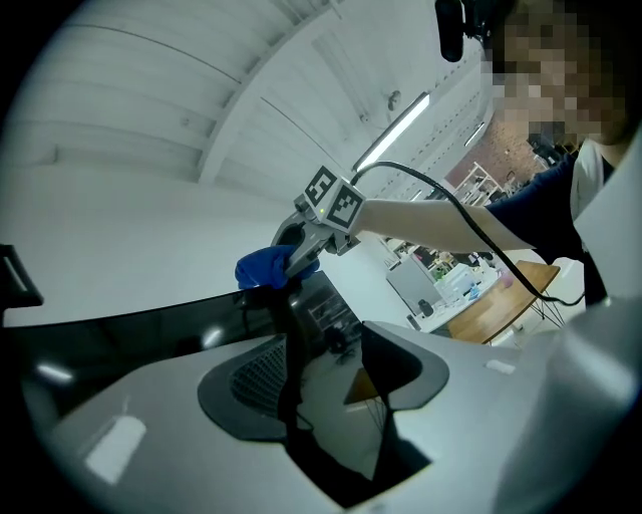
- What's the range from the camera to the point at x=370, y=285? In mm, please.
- Roughly 1627 mm.
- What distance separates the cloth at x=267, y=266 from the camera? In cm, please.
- Approximately 21.9 cm.
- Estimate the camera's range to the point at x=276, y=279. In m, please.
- 0.218 m, roughly.
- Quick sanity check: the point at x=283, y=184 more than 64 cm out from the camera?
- yes
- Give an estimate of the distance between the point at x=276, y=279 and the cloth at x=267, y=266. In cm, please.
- Best guess: 2.4 cm.
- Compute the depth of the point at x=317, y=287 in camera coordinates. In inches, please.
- I'd estimate 12.1 in.
